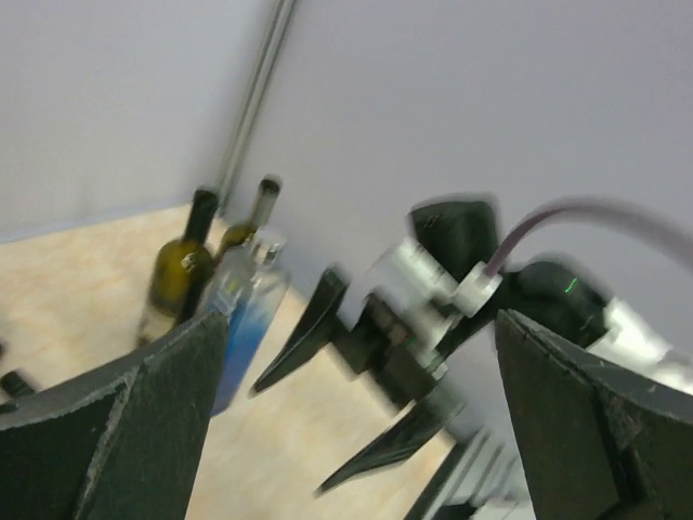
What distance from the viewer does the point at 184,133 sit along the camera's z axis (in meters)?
0.887

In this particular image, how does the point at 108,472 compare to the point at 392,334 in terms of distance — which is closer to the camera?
the point at 108,472

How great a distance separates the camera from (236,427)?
65.9 cm

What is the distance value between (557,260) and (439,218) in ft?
0.360

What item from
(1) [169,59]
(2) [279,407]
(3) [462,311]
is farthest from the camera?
(1) [169,59]

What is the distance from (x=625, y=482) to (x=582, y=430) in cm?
1.5

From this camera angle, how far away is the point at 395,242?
2.797 feet

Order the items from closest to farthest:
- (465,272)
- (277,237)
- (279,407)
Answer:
(465,272)
(277,237)
(279,407)

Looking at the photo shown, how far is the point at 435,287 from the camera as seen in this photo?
27.9 centimetres

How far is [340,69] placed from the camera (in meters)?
0.817

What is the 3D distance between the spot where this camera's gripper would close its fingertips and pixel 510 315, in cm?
4.6

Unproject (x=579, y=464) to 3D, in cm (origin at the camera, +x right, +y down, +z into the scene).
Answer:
(4.6, 4.1, 9.1)

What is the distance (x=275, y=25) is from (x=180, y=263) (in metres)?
0.520

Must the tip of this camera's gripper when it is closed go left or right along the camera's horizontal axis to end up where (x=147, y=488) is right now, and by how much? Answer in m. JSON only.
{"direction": "left", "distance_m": 0.045}

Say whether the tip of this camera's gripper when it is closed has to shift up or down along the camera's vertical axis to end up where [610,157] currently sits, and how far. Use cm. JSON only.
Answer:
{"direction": "up", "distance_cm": 15.7}

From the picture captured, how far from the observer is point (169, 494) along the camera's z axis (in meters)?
0.106

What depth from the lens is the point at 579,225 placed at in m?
0.663

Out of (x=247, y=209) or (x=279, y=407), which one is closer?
(x=279, y=407)

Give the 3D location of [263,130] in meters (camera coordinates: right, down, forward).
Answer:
(-0.168, -0.264, 0.958)

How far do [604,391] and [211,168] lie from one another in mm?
1011

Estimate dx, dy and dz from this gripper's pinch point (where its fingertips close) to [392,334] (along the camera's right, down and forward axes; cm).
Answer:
(2.9, 3.4, 18.8)

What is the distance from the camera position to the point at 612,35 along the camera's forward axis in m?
0.578

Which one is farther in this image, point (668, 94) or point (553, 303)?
point (668, 94)

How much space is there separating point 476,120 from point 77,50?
1.894 feet

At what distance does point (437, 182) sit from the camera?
77.2cm

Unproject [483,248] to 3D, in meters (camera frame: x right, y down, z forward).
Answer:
(0.108, -0.009, 0.364)

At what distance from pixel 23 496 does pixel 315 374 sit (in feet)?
2.437
